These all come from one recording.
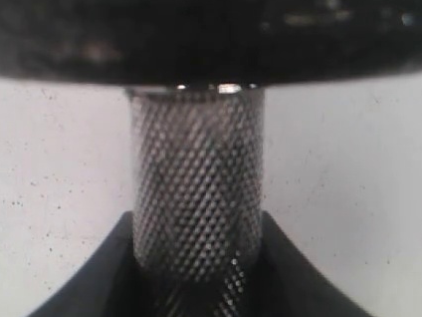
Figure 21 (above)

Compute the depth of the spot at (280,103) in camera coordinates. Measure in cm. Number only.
17.5
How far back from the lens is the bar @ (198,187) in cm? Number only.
8.8
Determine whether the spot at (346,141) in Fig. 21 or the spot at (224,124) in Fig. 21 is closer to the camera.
spot at (224,124) in Fig. 21
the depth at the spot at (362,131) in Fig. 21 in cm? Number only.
17.2
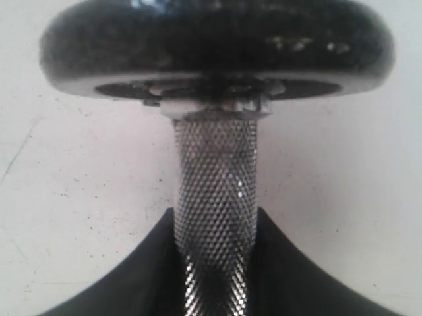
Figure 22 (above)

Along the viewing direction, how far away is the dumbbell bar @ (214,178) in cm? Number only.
8.4
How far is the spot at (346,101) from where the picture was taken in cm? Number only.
14.9
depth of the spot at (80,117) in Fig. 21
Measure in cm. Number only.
18.3
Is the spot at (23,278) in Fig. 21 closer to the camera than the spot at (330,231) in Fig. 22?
Nope.
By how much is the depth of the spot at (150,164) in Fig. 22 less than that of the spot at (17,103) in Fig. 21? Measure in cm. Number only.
2.9
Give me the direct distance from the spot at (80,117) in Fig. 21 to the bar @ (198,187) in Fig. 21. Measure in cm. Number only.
10.8
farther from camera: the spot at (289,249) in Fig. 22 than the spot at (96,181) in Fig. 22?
Nope.
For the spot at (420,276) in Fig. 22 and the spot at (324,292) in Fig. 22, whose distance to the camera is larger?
spot at (420,276) in Fig. 22
